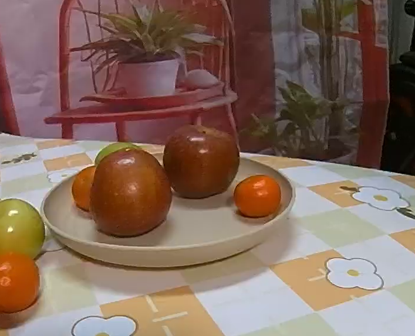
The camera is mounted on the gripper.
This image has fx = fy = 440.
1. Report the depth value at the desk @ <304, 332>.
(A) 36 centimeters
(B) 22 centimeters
B
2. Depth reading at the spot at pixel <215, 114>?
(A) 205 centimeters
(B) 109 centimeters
B
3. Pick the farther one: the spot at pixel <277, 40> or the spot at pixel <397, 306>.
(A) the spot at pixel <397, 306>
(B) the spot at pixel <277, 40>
B
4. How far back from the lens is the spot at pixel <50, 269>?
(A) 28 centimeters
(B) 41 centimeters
A
